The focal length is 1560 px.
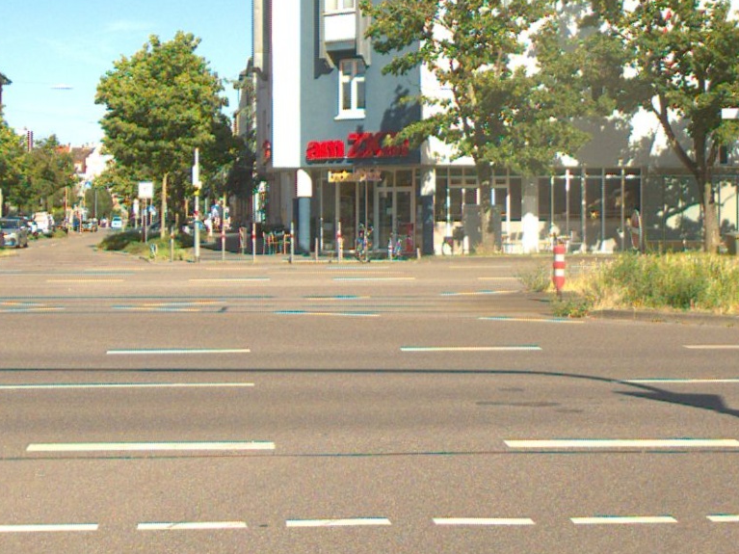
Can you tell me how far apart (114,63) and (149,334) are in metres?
60.1

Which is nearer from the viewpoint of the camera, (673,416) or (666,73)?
(673,416)

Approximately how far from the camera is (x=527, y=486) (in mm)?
8500

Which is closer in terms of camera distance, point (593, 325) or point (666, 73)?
point (593, 325)

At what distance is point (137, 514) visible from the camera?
7.70m

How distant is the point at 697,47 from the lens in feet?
156

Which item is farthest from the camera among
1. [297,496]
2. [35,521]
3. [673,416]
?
[673,416]

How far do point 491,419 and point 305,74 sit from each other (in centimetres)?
4561

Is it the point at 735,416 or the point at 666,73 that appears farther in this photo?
the point at 666,73

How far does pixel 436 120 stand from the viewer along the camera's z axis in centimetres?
4608

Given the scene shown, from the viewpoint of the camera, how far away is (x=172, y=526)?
291 inches

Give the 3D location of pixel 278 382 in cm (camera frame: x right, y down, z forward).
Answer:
(-76, 84, 1302)

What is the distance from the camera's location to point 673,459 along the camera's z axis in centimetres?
927

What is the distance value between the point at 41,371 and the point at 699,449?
661 centimetres

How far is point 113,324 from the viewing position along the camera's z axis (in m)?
19.3

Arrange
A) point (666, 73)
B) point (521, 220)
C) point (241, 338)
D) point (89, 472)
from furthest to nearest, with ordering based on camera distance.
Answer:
point (521, 220) > point (666, 73) > point (241, 338) > point (89, 472)

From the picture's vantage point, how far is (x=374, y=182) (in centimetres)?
6057

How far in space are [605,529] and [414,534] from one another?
0.92 m

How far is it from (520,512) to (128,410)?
14.2ft

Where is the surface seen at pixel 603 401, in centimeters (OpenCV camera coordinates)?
(176, 88, 1176)

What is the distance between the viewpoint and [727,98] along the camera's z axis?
154 ft

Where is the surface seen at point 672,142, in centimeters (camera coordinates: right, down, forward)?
(990, -422, 5107)

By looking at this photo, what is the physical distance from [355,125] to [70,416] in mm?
43748
